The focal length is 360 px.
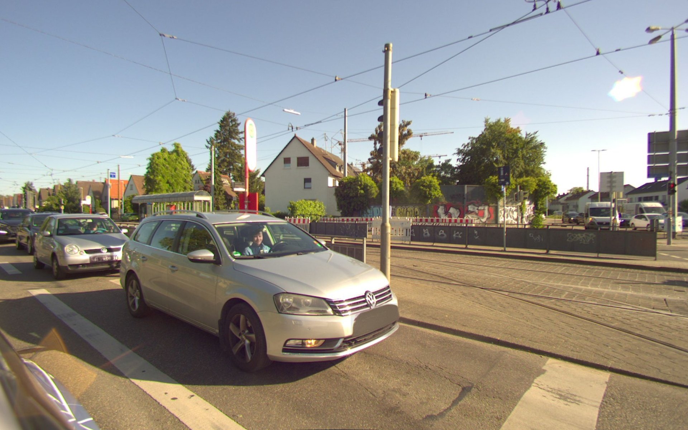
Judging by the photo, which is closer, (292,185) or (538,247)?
(538,247)

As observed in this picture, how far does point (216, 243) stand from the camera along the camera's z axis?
3.89 metres

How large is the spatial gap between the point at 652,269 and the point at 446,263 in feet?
16.9

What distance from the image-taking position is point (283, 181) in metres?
48.5

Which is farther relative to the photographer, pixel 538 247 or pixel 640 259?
pixel 538 247

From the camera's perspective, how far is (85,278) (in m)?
8.42

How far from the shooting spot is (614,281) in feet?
27.2

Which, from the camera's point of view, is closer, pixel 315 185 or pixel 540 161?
pixel 315 185

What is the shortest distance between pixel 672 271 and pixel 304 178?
41146 mm

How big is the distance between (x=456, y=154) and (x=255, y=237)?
189 ft

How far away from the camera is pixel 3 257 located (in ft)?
43.0

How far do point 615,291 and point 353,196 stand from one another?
2319 cm

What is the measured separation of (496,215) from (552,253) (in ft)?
56.8

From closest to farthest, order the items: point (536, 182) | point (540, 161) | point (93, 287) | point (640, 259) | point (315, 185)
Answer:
point (93, 287), point (640, 259), point (536, 182), point (315, 185), point (540, 161)

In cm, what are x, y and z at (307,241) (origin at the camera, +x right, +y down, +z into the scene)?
(-42, 37, 489)

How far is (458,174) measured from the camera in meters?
53.0

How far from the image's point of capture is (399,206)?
28.8 m

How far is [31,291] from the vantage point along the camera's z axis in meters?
7.28

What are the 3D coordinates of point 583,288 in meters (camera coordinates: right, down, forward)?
(5.05, 1.51, 7.39)

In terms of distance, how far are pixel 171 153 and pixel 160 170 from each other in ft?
16.1

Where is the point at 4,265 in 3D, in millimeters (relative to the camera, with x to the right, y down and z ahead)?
(-10369, 1563, 11081)

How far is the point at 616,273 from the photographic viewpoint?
9.38 meters

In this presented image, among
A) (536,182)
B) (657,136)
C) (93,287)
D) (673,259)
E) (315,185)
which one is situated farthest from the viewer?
(315,185)
